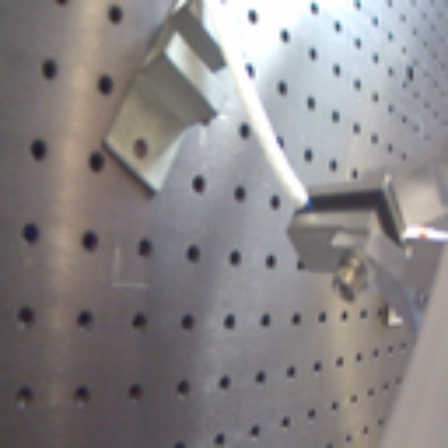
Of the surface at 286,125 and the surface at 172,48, the surface at 172,48 is higher.
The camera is 15 cm above the table.
